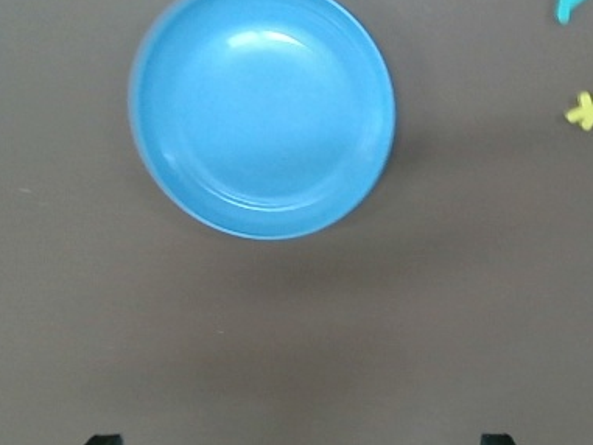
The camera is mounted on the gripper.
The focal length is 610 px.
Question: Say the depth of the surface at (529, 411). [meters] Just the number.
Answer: 0.548

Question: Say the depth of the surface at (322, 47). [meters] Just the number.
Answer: 0.453

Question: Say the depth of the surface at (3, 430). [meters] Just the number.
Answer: 0.597

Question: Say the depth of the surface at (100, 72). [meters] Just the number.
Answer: 0.481

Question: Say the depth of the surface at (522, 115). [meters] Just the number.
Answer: 0.465

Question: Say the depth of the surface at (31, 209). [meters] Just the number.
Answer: 0.522

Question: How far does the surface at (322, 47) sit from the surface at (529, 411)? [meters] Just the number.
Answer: 0.379

